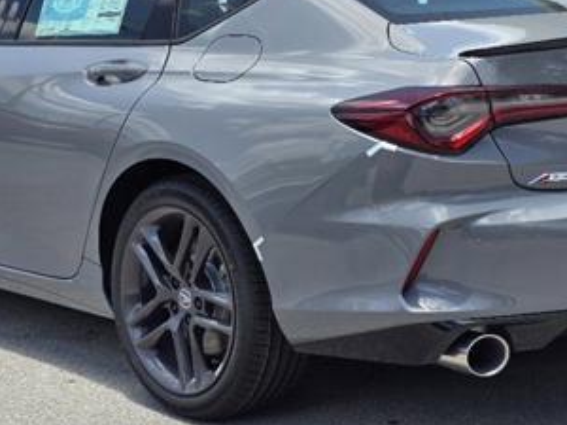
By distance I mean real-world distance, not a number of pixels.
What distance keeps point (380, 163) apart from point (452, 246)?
29cm

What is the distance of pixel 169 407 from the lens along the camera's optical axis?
5023mm

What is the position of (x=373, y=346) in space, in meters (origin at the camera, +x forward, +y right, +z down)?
(4.48, 0.25, 0.37)

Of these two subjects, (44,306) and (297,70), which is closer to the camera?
(297,70)

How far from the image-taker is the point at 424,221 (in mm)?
4320

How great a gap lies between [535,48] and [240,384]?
4.27 ft

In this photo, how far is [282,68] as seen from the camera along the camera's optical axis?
4.72 metres

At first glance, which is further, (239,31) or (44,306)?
(44,306)

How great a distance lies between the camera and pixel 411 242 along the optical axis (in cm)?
434

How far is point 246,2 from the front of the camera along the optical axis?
496 centimetres

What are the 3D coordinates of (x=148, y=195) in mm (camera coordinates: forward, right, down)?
(5011, -418, -52)

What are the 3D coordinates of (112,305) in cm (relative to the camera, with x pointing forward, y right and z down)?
(523, -55, 30)

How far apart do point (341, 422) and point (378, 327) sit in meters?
0.63

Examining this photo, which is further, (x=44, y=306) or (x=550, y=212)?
(x=44, y=306)

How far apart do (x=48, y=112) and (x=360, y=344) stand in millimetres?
1466

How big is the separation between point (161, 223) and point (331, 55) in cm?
79

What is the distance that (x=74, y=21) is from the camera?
5.49 m

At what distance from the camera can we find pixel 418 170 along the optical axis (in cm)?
434

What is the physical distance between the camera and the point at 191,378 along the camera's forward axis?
496 cm

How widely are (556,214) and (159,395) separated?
141 centimetres

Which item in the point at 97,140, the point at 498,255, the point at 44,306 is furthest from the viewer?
the point at 44,306

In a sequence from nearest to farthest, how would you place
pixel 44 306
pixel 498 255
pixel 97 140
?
pixel 498 255, pixel 97 140, pixel 44 306

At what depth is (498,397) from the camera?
5196mm
